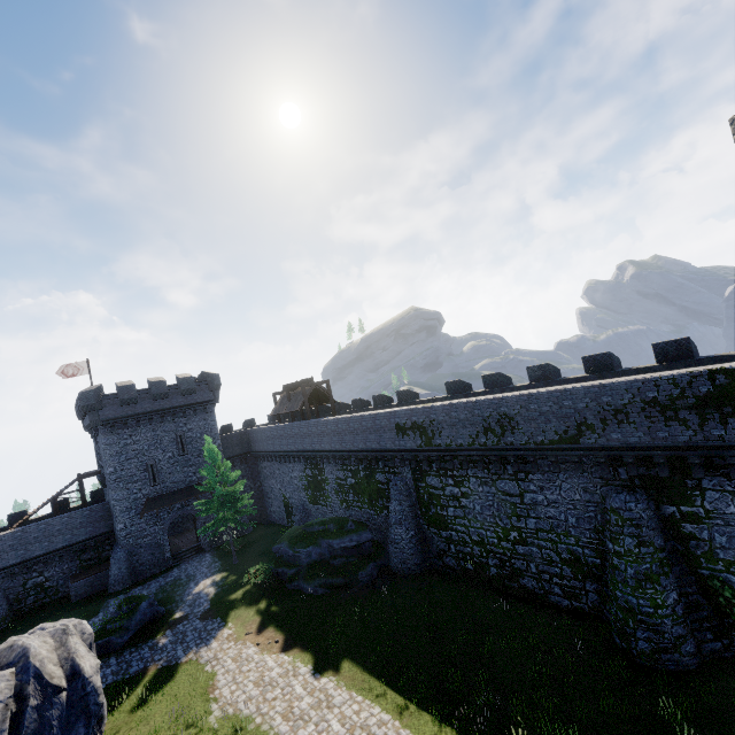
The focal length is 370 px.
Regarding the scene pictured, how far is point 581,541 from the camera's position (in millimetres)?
16578

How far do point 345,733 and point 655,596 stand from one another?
12.2 meters

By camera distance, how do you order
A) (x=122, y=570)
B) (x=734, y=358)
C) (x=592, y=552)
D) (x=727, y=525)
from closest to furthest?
(x=727, y=525) → (x=734, y=358) → (x=592, y=552) → (x=122, y=570)

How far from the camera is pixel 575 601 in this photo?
674 inches

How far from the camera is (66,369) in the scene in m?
36.6

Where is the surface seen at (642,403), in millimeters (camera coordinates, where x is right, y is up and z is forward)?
(10326, -1358, 13797)

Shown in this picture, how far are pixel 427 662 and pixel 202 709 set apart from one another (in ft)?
32.2

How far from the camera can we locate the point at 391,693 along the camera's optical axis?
1461 centimetres

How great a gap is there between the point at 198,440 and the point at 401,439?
23703 millimetres

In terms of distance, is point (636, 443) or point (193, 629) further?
point (193, 629)

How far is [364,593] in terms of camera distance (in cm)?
2205

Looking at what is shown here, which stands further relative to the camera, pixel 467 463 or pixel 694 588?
pixel 467 463

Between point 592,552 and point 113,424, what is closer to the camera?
point 592,552

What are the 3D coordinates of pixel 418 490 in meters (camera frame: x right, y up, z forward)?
(3.31, -8.00, 23.83)

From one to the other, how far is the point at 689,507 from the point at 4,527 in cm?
4868

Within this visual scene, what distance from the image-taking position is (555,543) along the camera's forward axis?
1750 centimetres

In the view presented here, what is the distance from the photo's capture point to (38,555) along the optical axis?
3062cm

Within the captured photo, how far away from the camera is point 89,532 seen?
1297 inches

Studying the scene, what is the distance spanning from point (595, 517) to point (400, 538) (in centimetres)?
1181

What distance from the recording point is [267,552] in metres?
31.6

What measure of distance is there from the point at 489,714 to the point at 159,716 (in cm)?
1387

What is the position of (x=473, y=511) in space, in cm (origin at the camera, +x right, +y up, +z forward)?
(601, -815, 2078)

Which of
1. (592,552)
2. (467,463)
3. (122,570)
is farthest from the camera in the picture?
(122,570)
